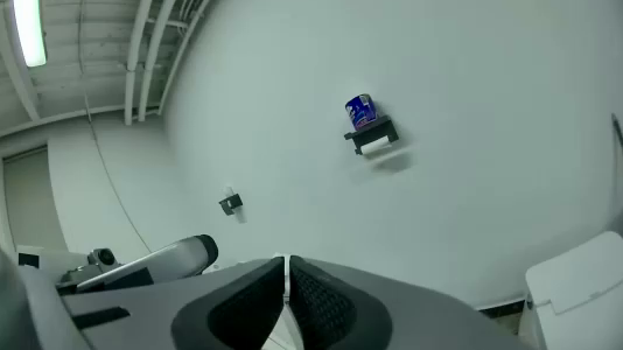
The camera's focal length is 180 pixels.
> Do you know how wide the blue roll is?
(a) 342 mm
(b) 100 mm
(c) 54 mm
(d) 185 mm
(b)
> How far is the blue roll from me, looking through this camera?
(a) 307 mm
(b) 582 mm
(b)
